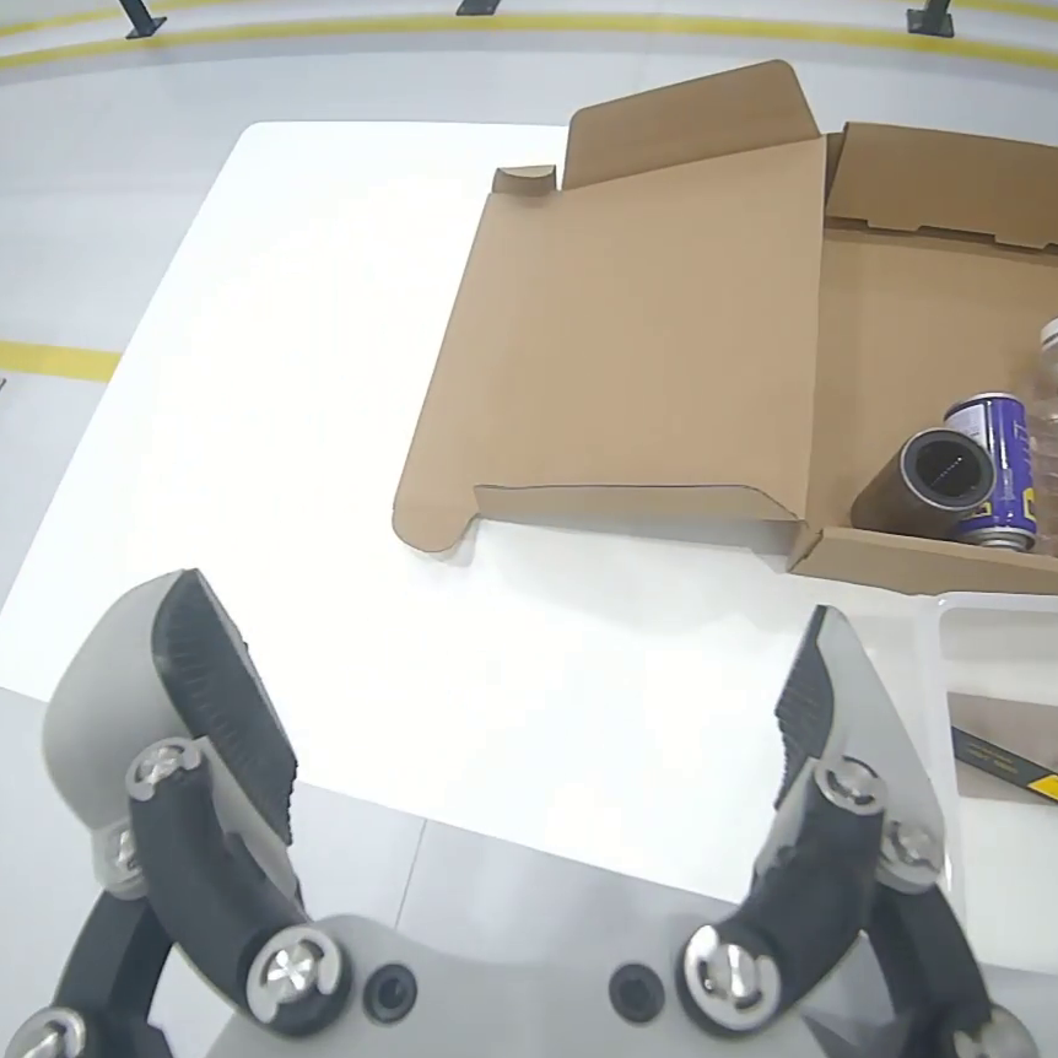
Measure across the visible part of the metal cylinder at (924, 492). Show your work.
Actual size: about 4.6 cm
Edge pixels: (889, 461), (956, 521)
Size in pixels = sqrt((956 - 889)^2 + (521 - 461)^2) = 90 px
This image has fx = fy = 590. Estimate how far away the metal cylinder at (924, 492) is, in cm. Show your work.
Depth = focal length * actual size / size in pixels = 590 * 4.6 / 90 = 30.2 cm
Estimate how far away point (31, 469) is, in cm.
150.1
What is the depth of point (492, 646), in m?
0.39
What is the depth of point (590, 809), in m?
0.35
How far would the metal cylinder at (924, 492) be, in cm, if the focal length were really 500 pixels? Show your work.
Depth = focal length * actual size / size in pixels = 500 * 4.6 / 90 = 25.6 cm
